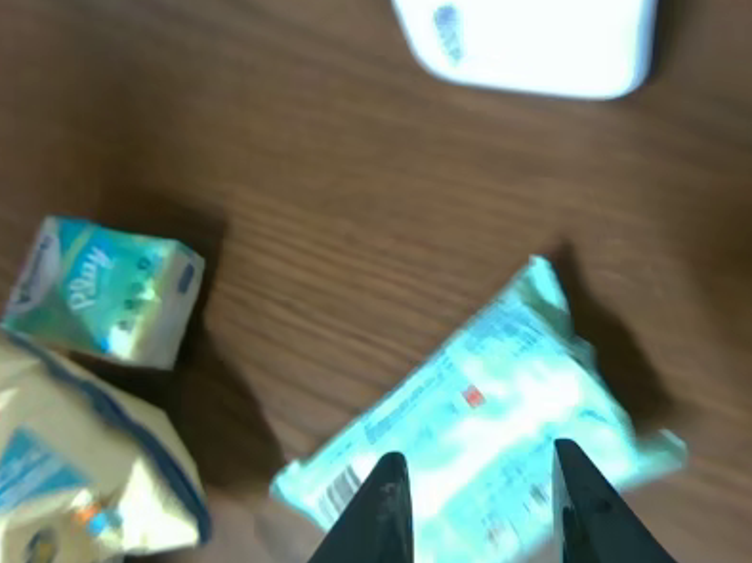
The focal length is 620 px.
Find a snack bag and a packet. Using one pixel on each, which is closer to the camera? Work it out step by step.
Snack bag: pixel (88, 497), depth ≈ 19.8 cm
Packet: pixel (109, 283), depth ≈ 24.3 cm
Comparison: 19.8 < 24.3
Closer: snack bag
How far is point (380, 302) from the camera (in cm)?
24.6
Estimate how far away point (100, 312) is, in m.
0.241
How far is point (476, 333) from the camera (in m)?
0.208
